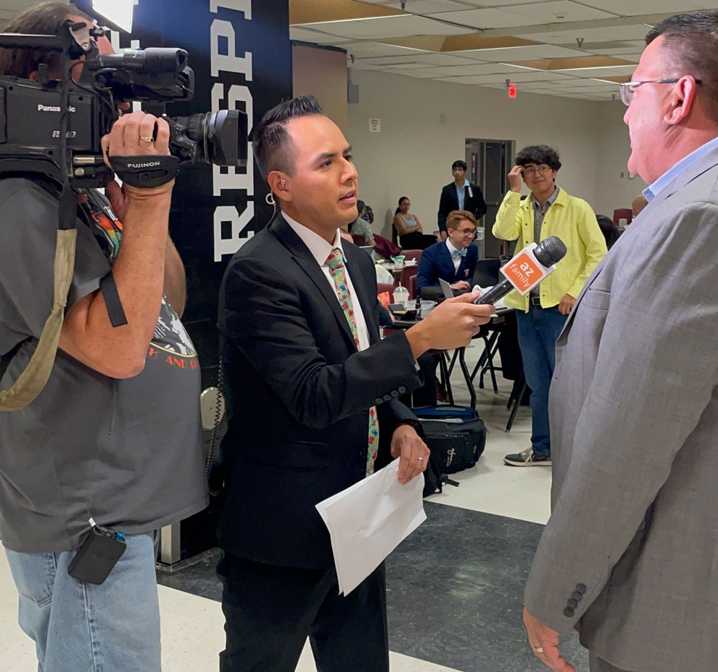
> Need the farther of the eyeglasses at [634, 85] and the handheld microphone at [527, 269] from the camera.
The handheld microphone
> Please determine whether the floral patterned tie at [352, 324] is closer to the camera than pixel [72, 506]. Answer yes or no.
No
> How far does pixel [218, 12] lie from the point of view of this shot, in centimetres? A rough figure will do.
381 centimetres
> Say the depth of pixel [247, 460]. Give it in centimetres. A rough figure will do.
251 centimetres
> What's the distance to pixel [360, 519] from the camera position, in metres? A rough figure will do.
2.52 metres
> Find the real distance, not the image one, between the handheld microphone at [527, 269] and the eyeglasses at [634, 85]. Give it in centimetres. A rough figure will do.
46 centimetres
